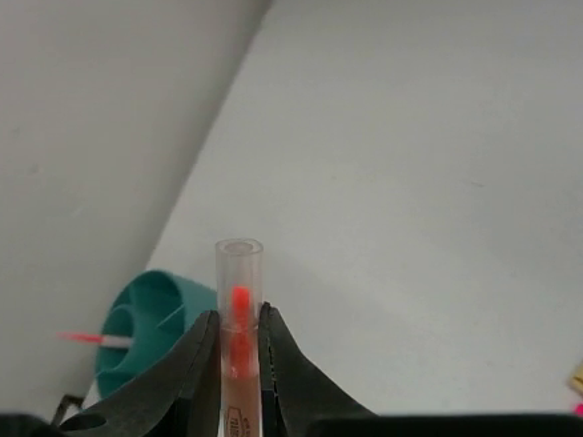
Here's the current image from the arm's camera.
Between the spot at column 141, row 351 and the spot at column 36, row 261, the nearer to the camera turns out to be the spot at column 141, row 351.
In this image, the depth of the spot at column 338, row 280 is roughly 0.484 m.
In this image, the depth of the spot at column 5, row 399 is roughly 0.655 m.
